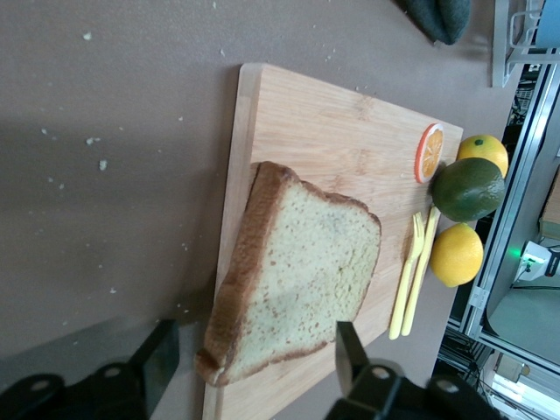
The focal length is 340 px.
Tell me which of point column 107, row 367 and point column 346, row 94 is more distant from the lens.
point column 346, row 94
